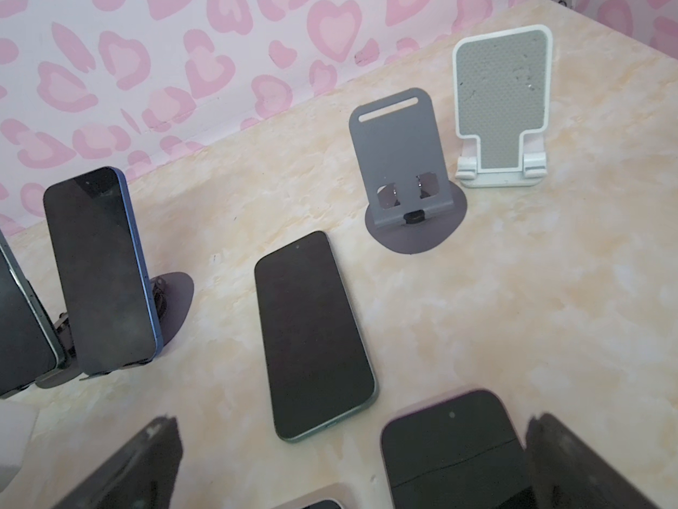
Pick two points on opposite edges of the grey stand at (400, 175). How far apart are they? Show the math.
True size ≈ 5.8 cm
Opposite edges: (364, 188), (444, 160)
Size in pixels = sqrt((444 - 364)^2 + (188 - 160)^2) = 85 px
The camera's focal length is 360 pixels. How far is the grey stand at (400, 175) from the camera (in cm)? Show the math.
Depth = focal length * true size / size in pixels = 360 * 5.8 / 85 = 24.6 cm
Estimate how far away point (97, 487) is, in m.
0.071
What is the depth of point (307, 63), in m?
0.504
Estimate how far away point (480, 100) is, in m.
0.276
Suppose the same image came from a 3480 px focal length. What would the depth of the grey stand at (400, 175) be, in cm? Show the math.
Depth = focal length * true size / size in pixels = 3480 * 5.8 / 85 = 237.5 cm
